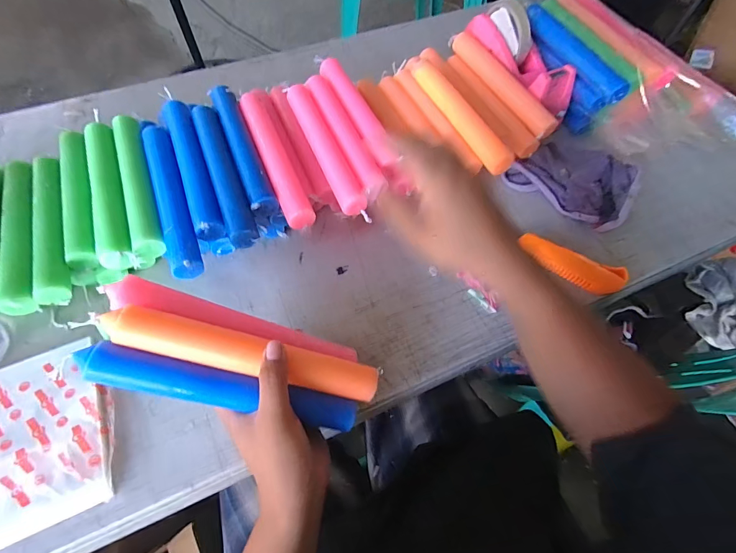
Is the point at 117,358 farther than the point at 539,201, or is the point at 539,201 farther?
the point at 539,201

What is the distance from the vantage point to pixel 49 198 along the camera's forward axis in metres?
0.400

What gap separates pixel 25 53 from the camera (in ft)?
5.949

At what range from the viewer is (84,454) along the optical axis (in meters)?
0.309

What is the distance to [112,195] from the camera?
0.375 m

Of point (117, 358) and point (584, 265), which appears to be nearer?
point (117, 358)

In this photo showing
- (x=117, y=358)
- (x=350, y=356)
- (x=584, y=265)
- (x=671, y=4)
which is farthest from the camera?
(x=671, y=4)

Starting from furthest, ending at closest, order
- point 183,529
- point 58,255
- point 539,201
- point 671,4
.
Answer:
1. point 671,4
2. point 183,529
3. point 539,201
4. point 58,255

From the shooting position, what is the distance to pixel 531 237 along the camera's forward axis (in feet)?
1.368

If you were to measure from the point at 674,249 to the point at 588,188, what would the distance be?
13.5cm

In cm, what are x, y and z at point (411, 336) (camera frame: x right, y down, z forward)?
(4.6, 6.3, 38.5)

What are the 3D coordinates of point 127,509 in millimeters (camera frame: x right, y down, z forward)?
(-201, 195, 306)

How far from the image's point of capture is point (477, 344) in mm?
387

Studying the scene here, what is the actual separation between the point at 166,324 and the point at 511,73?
507mm

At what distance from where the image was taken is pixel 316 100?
0.449 metres

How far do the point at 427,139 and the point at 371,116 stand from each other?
17.2cm

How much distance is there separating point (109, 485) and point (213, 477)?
0.264 feet

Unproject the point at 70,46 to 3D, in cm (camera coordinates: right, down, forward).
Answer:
(-150.4, -115.9, 185.3)

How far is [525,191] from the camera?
0.480m

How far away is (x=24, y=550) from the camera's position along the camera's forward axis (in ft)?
0.943

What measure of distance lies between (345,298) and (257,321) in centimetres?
11.9

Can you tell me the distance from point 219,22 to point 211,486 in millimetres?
2109

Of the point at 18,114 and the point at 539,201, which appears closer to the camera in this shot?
the point at 539,201
